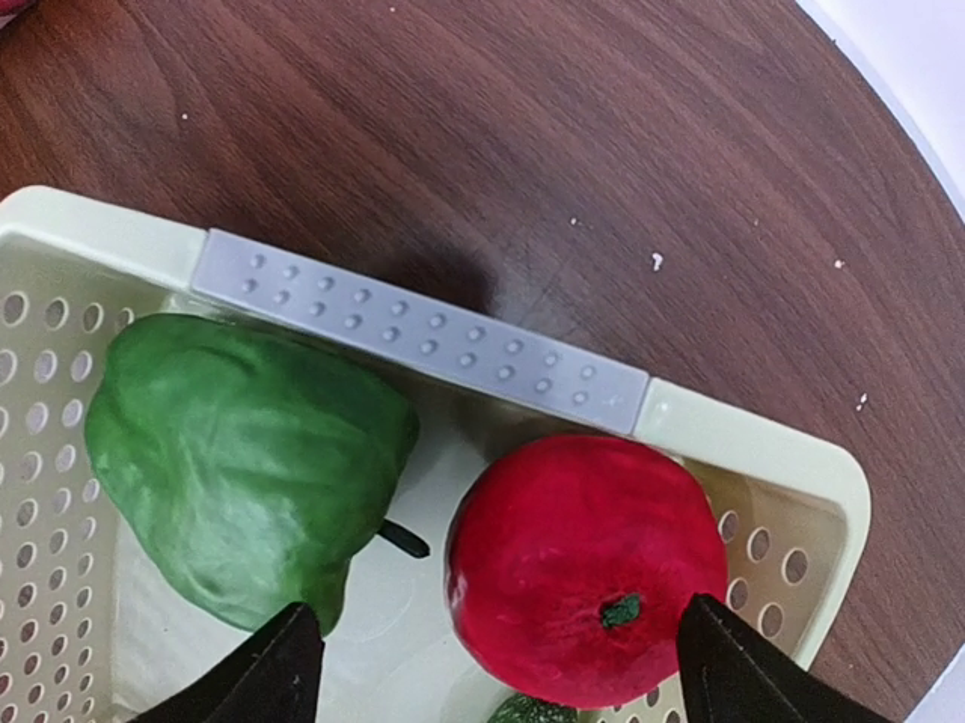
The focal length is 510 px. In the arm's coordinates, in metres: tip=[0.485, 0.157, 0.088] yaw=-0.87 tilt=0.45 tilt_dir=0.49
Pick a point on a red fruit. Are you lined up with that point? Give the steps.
Red fruit: at (584, 541)
Going straight down, the gripper lands at: (494, 612)
Error right in the image ≈ 0.019 m
Error up in the image ≈ 0.017 m
Image right, in the arm's axes = (cos(yaw), sin(yaw)) = (cos(-0.87), sin(-0.87)) = (0.645, -0.764)
Image up, in the arm's axes = (-sin(yaw), cos(yaw)) = (0.764, 0.645)
Move = error right × image right + error up × image up = 0.019 × (0.645, -0.764) + 0.017 × (0.764, 0.645) = (0.025, -0.004) m
Target = tip + move = (0.485, 0.157) + (0.025, -0.004) = (0.510, 0.153) m
Length of the move = √(0.025² + (-0.004)²) = 0.025 m
Lined up (within 0.02 m)? 0.025 ≥ 0.02, so no
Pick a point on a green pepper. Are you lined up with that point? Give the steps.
Green pepper: at (249, 452)
Going straight down, the gripper lands at: (494, 612)
Error right in the image ≈ -0.048 m
Error up in the image ≈ 0.038 m
Image right, in the arm's axes = (cos(yaw), sin(yaw)) = (cos(-0.87), sin(-0.87)) = (0.645, -0.764)
Image up, in the arm's axes = (-sin(yaw), cos(yaw)) = (0.764, 0.645)
Move = error right × image right + error up × image up = -0.048 × (0.645, -0.764) + 0.038 × (0.764, 0.645) = (-0.002, 0.061) m
Target = tip + move = (0.485, 0.157) + (-0.002, 0.061) = (0.483, 0.218) m
Length of the move = √((-0.002)² + 0.061²) = 0.061 m
Lined up (within 0.02 m)? 0.061 ≥ 0.02, so no
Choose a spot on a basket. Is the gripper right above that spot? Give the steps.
Basket: at (98, 639)
Going straight down, the gripper lands at: (494, 612)
Error right in the image ≈ -0.154 m
Error up in the image ≈ -0.052 m
Image right, in the arm's axes = (cos(yaw), sin(yaw)) = (cos(-0.87), sin(-0.87)) = (0.645, -0.764)
Image up, in the arm's axes = (-sin(yaw), cos(yaw)) = (0.764, 0.645)
Move = error right × image right + error up × image up = -0.154 × (0.645, -0.764) + (-0.052) × (0.764, 0.645) = (-0.139, 0.084) m
Target = tip + move = (0.485, 0.157) + (-0.139, 0.084) = (0.346, 0.241) m
Length of the move = √((-0.139)² + 0.084²) = 0.162 m
Lined up (within 0.02 m)? 0.162 ≥ 0.02, so no
